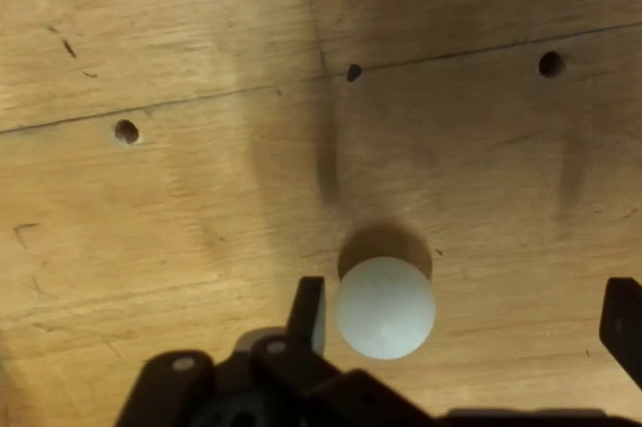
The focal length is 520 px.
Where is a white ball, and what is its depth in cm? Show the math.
Location: (385, 297)
Endpoints: (375, 357), (395, 258)
Apparent span = sqrt((395 - 375)^2 + (357 - 258)^2) = 101 px
True span: about 3.7 cm
Distance from the camera = focal length * true span / apparent span = 520 * 3.7 / 101 = 19.0 cm
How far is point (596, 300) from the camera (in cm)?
22.7
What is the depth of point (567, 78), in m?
0.187
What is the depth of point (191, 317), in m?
0.237
